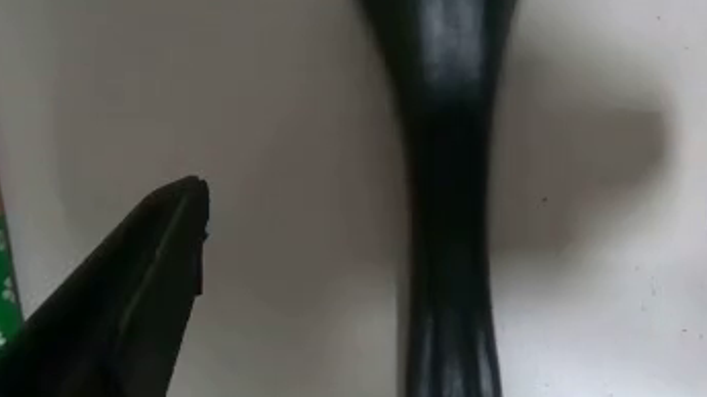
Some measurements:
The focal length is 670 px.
depth of the black spoon seen at 445,95 (centimeters) = 13.8
distance from the black spoon seen at 445,95 to the spot at pixel 626,254 (centimeters) = 6.3
range the spot at pixel 492,185 to the spot at pixel 580,230 (centimeters) = 2.5
spatial distance the spot at pixel 70,183 to the spot at pixel 462,115 (centimeters) = 8.9
the spot at pixel 492,185 distance from lens (centimeters) = 15.4
